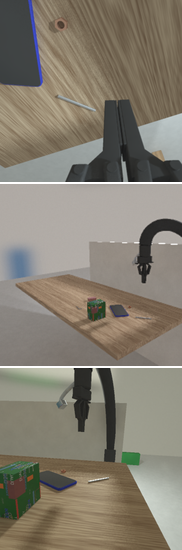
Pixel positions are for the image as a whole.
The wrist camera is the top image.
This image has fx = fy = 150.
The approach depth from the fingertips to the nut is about 15 cm.
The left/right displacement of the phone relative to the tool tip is 15 cm left.
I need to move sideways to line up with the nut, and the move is 7 cm left.
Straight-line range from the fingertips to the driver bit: 20 cm.
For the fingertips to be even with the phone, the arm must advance 15 cm.
